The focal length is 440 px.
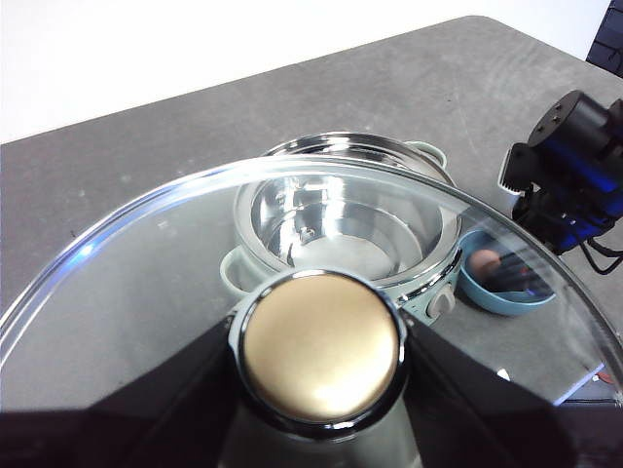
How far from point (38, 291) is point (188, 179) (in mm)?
67

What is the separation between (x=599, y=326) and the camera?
14.7 centimetres

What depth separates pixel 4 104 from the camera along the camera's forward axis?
0.717m

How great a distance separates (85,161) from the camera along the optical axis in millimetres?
730

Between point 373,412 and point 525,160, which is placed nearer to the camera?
point 373,412

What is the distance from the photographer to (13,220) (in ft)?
2.085

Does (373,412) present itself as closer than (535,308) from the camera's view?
Yes

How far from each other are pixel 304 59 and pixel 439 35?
332 mm

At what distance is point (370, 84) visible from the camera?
886 millimetres

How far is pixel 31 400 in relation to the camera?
43.9 centimetres

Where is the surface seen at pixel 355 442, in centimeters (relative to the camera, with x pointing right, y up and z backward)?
(0.9, -4.8, -10.2)

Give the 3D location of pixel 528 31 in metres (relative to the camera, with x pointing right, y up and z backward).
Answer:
(0.608, 0.590, -1.290)

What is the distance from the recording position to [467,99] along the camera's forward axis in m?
0.840

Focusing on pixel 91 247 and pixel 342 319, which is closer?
pixel 342 319

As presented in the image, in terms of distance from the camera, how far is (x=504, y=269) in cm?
48.1

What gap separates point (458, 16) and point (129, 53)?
0.791 m

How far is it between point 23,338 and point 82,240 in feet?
0.126
